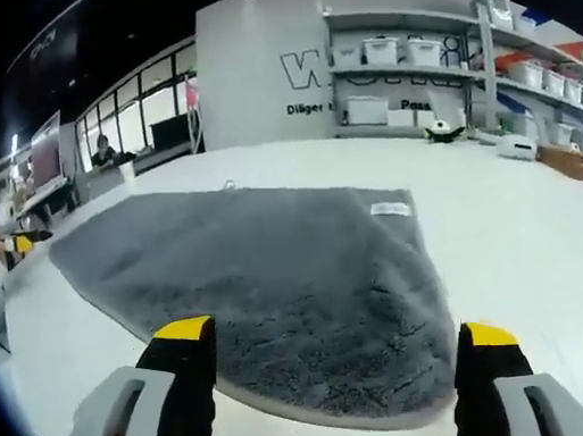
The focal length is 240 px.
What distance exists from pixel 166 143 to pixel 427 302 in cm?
434.6

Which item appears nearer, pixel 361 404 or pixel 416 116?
pixel 361 404

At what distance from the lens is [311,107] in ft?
8.198

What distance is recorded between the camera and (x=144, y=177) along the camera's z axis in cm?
90.7

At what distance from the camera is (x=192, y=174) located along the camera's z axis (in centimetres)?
72.0

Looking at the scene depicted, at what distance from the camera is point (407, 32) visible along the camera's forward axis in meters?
1.758

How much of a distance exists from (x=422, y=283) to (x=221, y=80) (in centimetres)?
311.0

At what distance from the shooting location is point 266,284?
0.196 meters

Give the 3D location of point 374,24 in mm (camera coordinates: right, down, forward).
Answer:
(725, -1929, 1695)

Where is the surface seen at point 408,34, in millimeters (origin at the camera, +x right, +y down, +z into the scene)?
(1147, -1977, 1770)

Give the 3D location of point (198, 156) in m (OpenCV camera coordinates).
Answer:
(-0.506, -0.324, 1.190)

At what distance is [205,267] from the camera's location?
233 mm

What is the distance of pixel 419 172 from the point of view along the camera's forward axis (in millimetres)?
449

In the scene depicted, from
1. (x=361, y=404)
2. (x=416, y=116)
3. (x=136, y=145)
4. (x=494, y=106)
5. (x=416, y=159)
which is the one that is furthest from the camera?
(x=136, y=145)

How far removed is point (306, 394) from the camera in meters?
0.107

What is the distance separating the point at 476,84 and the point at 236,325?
115.44 inches

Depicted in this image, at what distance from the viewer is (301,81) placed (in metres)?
2.397

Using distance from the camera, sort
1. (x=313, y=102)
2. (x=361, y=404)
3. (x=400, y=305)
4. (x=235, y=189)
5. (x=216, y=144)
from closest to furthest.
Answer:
(x=361, y=404)
(x=400, y=305)
(x=235, y=189)
(x=313, y=102)
(x=216, y=144)

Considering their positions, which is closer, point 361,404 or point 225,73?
point 361,404

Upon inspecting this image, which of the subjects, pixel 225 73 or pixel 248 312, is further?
pixel 225 73

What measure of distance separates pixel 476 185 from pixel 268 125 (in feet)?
8.775

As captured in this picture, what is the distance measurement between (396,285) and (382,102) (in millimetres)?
2216

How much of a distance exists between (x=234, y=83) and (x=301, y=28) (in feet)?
3.358
